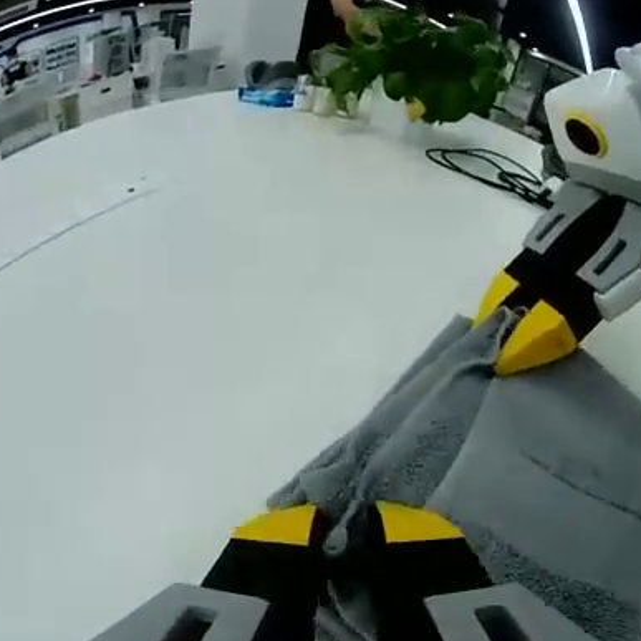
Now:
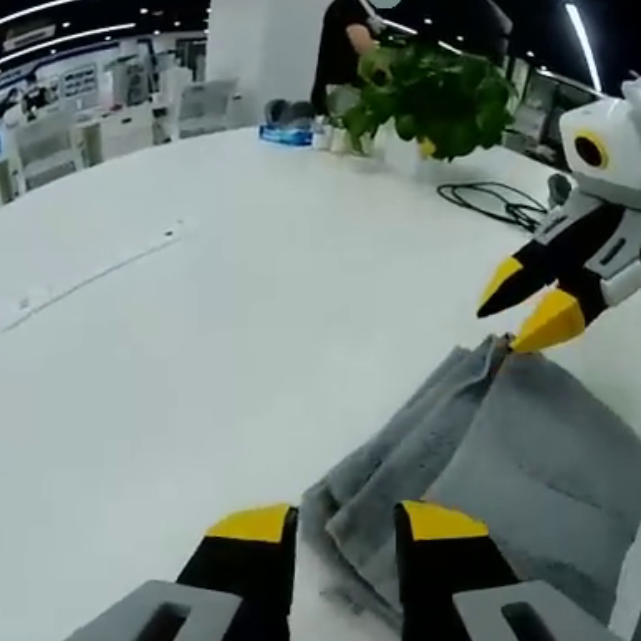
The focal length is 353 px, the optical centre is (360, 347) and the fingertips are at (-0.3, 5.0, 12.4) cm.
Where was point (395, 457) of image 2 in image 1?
[383, 454]
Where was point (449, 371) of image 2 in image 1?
[448, 348]
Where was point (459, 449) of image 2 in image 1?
[468, 439]
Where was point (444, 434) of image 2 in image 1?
[446, 424]
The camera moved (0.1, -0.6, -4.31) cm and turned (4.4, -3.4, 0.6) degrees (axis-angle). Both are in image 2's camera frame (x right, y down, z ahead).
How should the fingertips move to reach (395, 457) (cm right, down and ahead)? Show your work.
In image 1: (383, 454)
Lens distortion: too large to triangulate
Depth ≈ 18.0 cm
Right of the camera ≈ 1.8 cm
Down from the camera ≈ 5.9 cm
Offset = (right, down, depth) - fingertips = (1.8, 5.9, 18.0) - (-0.3, 5.0, 12.4) = (2.1, 0.9, 5.6) cm
Between the fingers? no
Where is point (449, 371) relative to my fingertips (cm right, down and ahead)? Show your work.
In image 1: (448, 348)
Lens distortion: small
Without the rotation = (448, 348) rotated by (-4.4, 3.4, -0.6) degrees = (471, 374)
Shift in x = 471 - 449 = 22 px
Pixels from centre = 471 - 360 = 111 px
Depth = (focal length × move right - pixels from centre × move ahead) / shift = (353 × 0.1 - 111 × (-4.31)) / 22 = (35.3 - (-478.41)) / 22 = 513.71 / 22 = 23.4 cm
Right of the camera ≈ 6.1 cm
Down from the camera ≈ 1.7 cm
Offset = (right, down, depth) - fingertips = (6.1, 1.7, 23.4) - (-0.3, 5.0, 12.4) = (6.4, -3.3, 11.0) cm
Between the fingers? no
